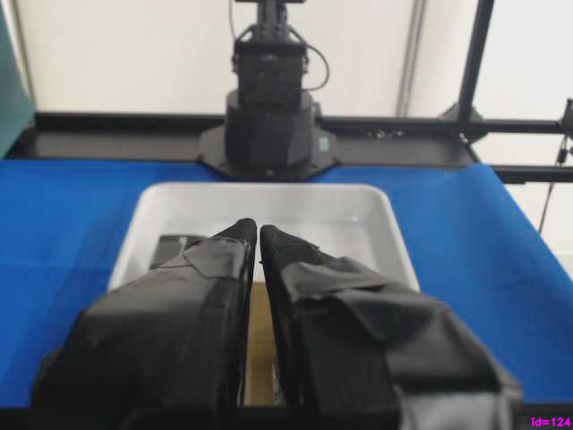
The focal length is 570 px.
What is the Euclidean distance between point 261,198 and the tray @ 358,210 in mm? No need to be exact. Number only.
115

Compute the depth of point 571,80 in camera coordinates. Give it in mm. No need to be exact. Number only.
1336

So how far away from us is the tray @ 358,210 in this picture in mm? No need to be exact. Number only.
674

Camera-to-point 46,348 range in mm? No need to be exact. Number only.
498

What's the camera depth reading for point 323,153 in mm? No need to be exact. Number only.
792

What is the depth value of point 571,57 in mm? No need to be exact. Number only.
1305

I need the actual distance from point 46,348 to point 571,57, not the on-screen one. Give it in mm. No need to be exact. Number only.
1287

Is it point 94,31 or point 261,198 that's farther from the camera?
point 94,31

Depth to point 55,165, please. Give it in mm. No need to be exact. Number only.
787

